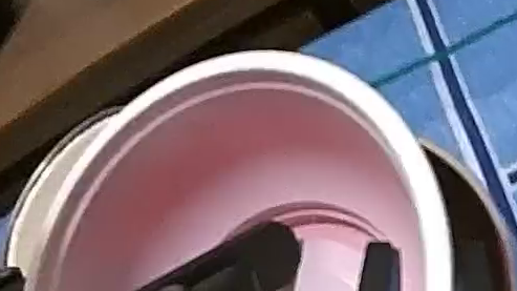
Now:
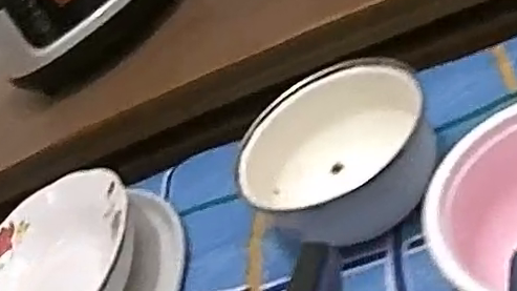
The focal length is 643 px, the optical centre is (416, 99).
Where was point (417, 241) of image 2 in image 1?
out of view
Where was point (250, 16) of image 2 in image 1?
[56, 45]
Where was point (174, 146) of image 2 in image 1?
[8, 190]
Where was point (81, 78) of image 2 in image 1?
out of view
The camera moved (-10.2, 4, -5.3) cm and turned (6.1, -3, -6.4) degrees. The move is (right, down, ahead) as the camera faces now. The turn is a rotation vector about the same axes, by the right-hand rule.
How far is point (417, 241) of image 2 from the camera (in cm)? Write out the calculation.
Same point in image 1: out of view, so can't triangulate
Depth by eye ≈ 29.8 cm
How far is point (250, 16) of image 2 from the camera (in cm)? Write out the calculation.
Same point in image 1: (56, 45)
Lens distortion: too large to triangulate
Depth by eye ≈ 46.2 cm
